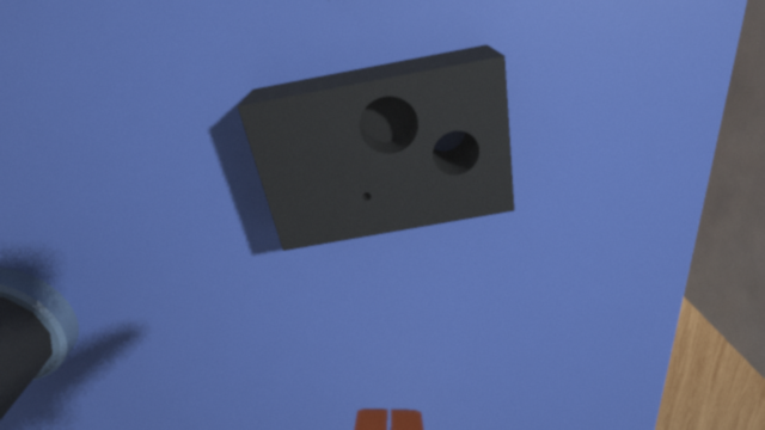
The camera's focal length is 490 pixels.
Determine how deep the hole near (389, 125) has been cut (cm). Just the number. 2
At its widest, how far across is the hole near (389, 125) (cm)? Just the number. 3
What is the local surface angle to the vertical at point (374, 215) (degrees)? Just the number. 90
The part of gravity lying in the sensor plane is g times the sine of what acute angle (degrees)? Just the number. 27
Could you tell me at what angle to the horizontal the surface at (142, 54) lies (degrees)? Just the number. 0
